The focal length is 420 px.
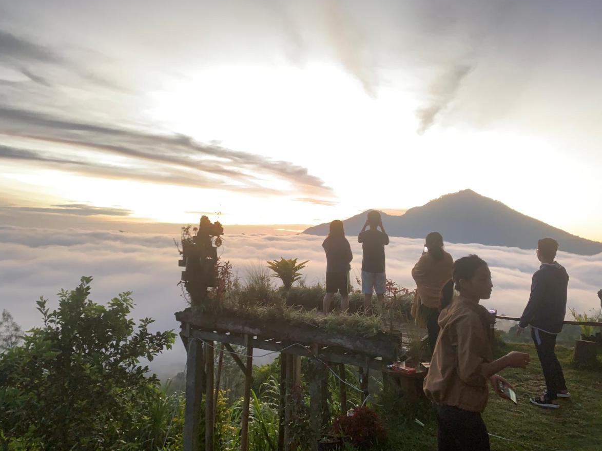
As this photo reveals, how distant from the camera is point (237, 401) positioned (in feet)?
51.9

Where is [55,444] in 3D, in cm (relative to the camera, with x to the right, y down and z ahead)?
(-633, 566, 1083)

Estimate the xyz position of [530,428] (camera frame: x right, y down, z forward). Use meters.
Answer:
(4.22, 3.74, 7.65)

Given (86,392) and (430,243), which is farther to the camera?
(86,392)

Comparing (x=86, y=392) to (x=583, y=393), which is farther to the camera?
(x=86, y=392)

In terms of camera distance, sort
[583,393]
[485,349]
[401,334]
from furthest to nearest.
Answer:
[583,393]
[401,334]
[485,349]

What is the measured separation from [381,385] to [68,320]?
9.37 m

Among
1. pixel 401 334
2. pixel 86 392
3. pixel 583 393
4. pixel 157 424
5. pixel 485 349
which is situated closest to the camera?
pixel 485 349

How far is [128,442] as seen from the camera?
40.5 ft

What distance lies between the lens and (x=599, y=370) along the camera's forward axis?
11.2m

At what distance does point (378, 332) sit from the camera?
24.3 feet

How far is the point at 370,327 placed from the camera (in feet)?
24.5

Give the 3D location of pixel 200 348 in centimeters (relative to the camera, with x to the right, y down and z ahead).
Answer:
(-241, 295, 1005)

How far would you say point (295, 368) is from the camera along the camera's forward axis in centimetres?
952

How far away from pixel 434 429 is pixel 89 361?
30.2ft

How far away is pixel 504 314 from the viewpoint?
1409 cm

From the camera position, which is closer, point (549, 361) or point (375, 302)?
point (549, 361)

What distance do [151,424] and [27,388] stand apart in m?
4.68

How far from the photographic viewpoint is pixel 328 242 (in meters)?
9.44

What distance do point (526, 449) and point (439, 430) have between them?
13.9ft

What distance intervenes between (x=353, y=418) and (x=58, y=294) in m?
9.65

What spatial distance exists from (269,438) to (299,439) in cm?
421

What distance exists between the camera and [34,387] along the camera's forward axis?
11.1 meters
